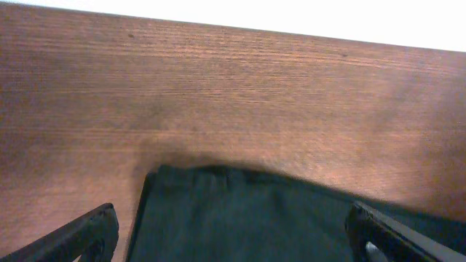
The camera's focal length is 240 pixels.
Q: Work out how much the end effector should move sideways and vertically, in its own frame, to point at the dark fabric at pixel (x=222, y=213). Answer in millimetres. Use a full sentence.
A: To center the dark fabric at pixel (x=222, y=213) on the tool axis, the gripper moves 7 millimetres to the left and 52 millimetres down.
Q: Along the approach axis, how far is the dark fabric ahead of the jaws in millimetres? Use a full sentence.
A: The forward offset of the dark fabric from the gripper's fingertips along the gripper's pointing direction is 52 millimetres.
